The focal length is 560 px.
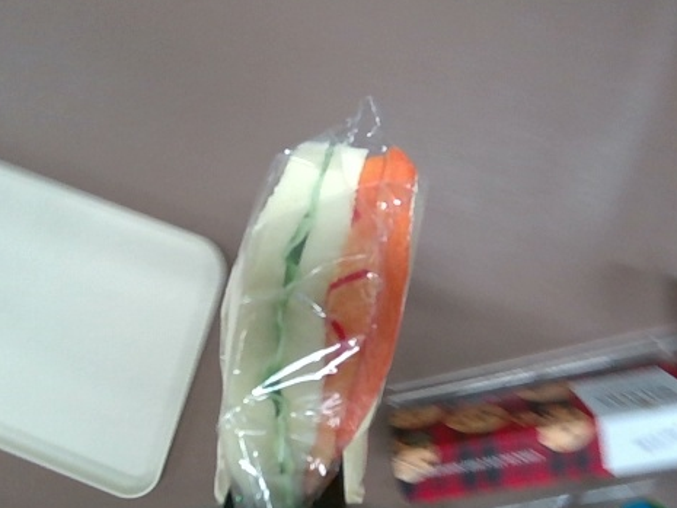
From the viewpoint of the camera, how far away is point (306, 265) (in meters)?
0.150

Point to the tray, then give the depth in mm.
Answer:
[21, 328], 536 mm

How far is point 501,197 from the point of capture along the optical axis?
1.601 feet

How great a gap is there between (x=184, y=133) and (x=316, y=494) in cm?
44.4

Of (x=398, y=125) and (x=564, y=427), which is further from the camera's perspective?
(x=398, y=125)

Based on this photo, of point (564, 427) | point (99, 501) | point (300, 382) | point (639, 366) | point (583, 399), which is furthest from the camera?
point (99, 501)

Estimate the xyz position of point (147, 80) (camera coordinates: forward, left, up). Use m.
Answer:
(0.513, 0.173, 0.157)

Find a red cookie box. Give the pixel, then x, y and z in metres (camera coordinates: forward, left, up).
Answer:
(536, 430), at (0.388, -0.139, -0.124)

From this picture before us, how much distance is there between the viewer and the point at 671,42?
46.8 cm

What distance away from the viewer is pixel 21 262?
1.749 ft

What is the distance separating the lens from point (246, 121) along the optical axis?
50.6 cm

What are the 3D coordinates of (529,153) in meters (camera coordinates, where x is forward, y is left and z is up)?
(0.484, -0.162, 0.085)

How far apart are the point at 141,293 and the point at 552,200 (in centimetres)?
37.8

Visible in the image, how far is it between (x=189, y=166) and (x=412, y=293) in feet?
0.760

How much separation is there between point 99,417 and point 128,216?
0.649ft

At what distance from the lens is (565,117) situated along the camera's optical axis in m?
0.479

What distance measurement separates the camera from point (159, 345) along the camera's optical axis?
52.3 cm

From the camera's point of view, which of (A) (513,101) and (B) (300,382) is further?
(A) (513,101)

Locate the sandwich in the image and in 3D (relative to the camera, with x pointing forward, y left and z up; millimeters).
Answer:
(318,328), at (140, 5, -19)

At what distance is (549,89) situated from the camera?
1.573 feet
